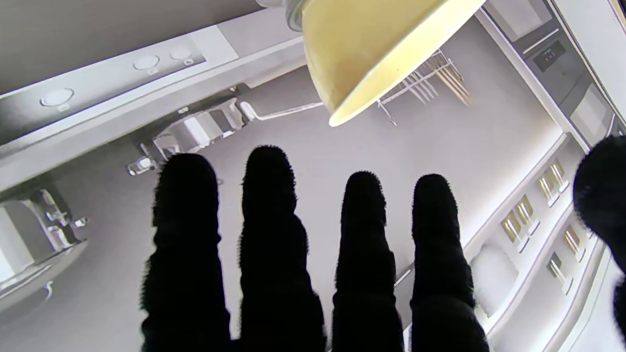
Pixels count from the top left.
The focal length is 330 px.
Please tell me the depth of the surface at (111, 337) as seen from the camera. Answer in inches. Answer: 14.2 inches
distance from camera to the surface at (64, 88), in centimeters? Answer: 40.0 centimeters
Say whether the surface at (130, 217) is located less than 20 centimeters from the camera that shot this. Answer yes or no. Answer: no
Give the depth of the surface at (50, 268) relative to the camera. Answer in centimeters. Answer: 36.1 centimeters
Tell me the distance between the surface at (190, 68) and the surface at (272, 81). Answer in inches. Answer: 4.3 inches
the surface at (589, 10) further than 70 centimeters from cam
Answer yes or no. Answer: yes
